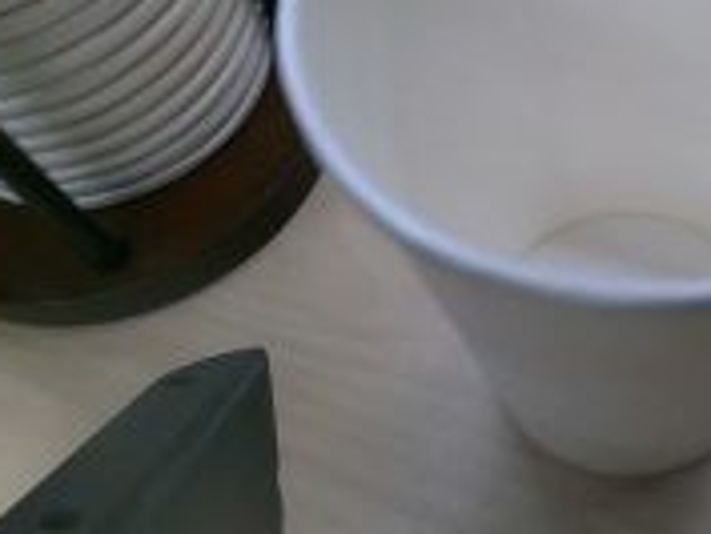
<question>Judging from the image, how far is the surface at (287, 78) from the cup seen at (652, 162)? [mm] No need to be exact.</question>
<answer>92 mm</answer>
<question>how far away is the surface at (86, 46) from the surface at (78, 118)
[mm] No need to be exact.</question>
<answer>15 mm</answer>
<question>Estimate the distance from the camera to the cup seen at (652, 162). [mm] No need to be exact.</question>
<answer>159 mm</answer>
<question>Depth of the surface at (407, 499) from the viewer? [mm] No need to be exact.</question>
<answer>159 mm</answer>
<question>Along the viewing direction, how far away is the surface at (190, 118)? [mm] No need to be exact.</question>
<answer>188 mm</answer>
